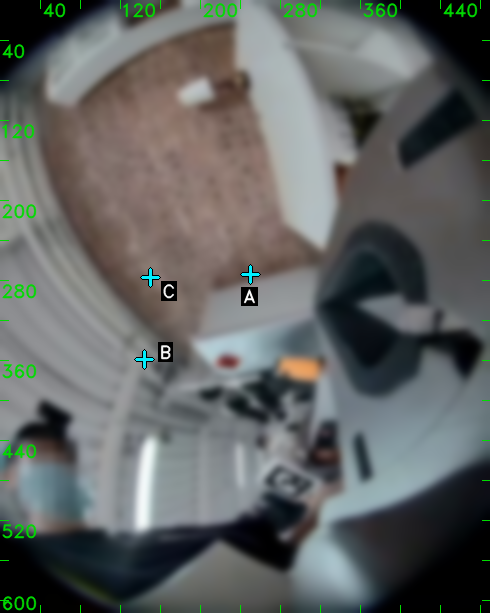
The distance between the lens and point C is 4.1 feet.
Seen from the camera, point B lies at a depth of 4.8 feet.
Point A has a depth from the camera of 4.2 feet.
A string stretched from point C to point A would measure 3.1 feet.
